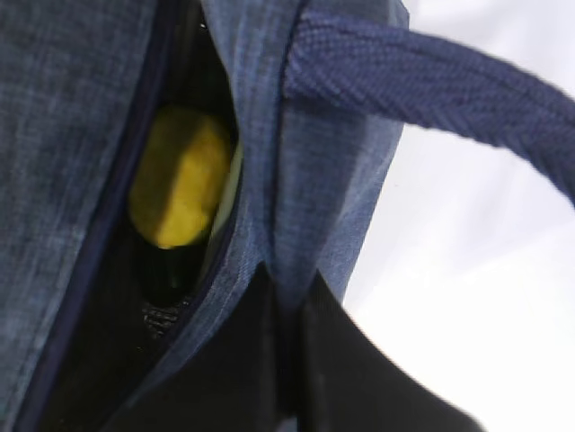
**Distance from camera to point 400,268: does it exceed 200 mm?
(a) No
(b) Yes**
(b)

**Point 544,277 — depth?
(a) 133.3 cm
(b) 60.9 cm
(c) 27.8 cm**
(c)

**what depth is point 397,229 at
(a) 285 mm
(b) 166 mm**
(a)

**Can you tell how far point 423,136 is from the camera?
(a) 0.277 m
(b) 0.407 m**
(a)

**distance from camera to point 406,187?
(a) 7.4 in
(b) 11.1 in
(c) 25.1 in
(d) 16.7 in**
(b)

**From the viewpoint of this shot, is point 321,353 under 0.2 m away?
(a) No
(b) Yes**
(b)

